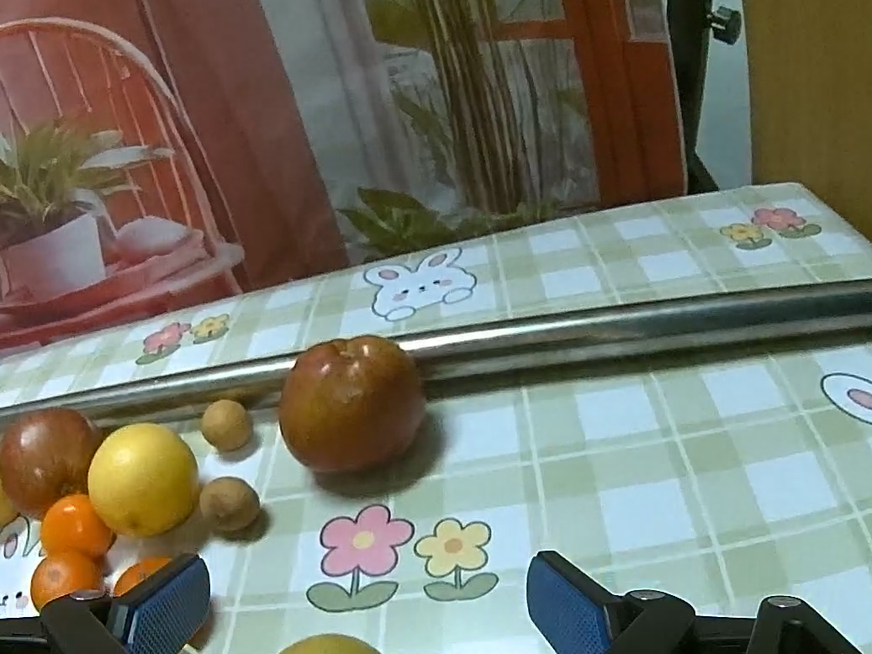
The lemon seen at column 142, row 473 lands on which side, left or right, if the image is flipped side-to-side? right
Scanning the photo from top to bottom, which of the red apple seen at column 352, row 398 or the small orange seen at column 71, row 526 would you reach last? the small orange
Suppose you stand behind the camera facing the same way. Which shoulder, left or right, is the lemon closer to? left
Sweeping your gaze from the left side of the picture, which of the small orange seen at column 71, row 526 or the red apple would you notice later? the red apple
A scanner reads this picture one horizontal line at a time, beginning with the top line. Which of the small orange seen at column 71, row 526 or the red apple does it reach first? the red apple
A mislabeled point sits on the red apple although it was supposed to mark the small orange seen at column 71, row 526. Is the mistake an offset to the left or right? right
